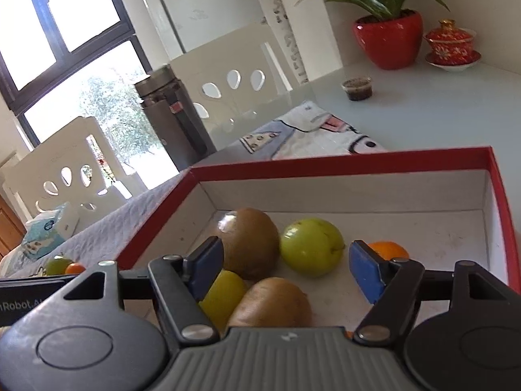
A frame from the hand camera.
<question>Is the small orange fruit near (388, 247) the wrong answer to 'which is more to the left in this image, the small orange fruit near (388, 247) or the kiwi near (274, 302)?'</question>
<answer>yes</answer>
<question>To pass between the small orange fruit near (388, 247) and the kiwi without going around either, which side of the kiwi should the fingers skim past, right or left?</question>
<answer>right</answer>
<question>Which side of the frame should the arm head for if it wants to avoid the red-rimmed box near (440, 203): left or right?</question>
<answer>left</answer>
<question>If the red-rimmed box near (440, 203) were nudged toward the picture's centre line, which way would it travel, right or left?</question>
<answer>left</answer>
